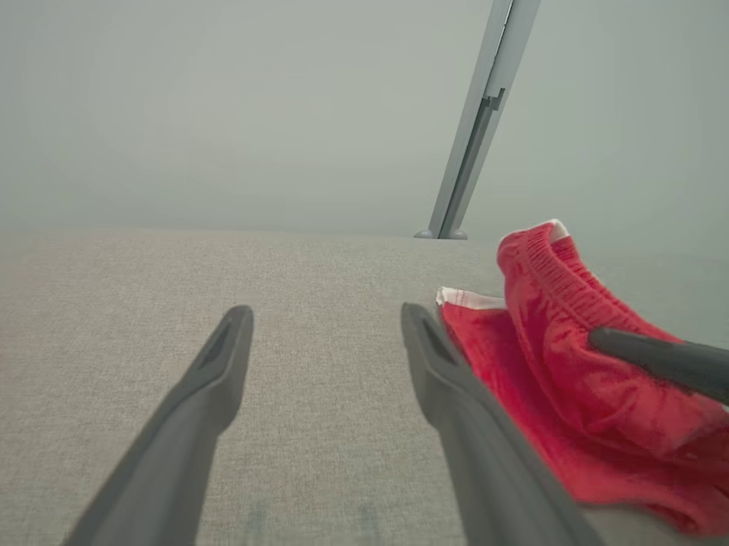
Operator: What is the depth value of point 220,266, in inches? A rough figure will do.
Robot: Around 13 in
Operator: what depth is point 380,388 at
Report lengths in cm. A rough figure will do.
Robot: Around 23 cm
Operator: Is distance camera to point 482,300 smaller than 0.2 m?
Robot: No
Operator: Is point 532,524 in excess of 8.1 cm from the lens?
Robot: No
